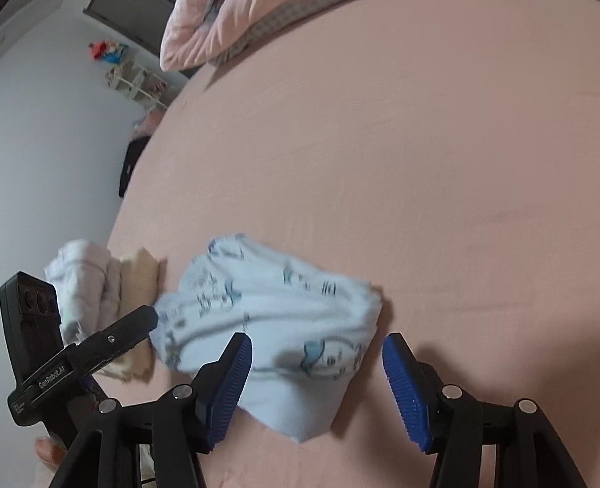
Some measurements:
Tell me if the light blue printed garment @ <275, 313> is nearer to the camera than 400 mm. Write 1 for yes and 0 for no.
1

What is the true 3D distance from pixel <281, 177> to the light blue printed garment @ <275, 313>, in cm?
approx. 18.2 cm

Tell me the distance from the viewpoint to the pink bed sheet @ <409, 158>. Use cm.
approx. 20.8 cm

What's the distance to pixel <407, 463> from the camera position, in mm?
approx. 116 mm

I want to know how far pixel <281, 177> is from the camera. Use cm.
approx. 30.8 cm

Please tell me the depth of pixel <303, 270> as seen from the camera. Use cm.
approx. 18.3 cm

